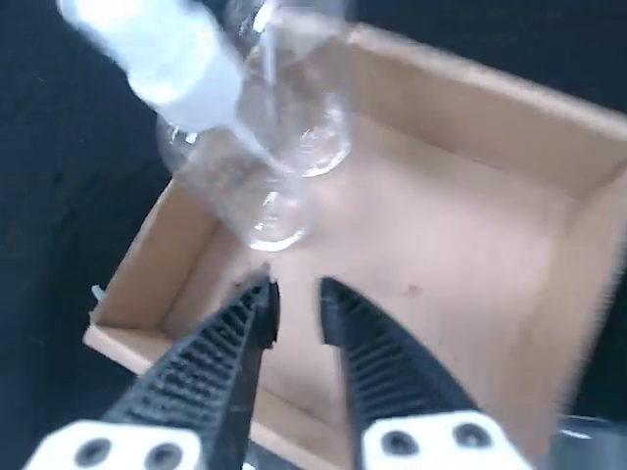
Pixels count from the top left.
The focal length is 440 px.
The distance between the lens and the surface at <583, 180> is 0.18 m.
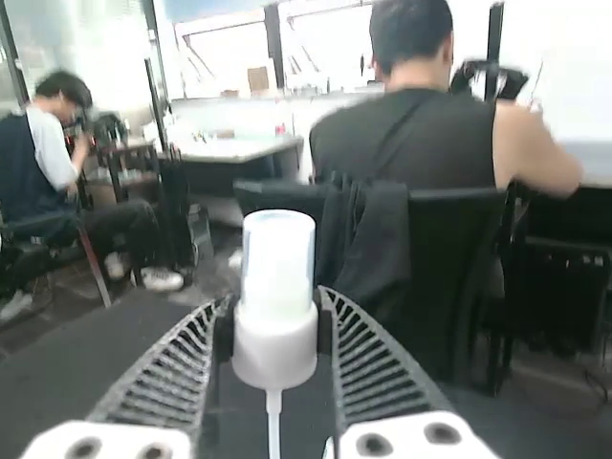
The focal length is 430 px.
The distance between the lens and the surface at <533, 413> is 0.42 m.
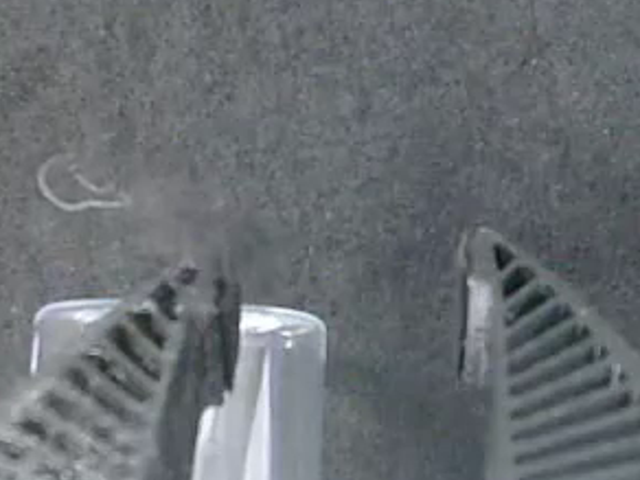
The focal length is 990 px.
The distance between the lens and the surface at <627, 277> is 0.16 m.
